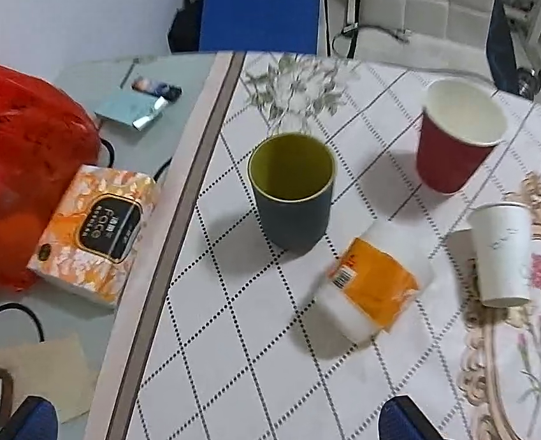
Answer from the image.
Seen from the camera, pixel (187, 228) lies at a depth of 40cm.
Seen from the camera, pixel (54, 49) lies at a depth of 56cm.
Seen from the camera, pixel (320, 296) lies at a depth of 32cm.
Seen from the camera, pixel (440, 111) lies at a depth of 33cm.
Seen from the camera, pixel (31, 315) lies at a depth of 37cm.
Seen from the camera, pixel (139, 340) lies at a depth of 35cm.
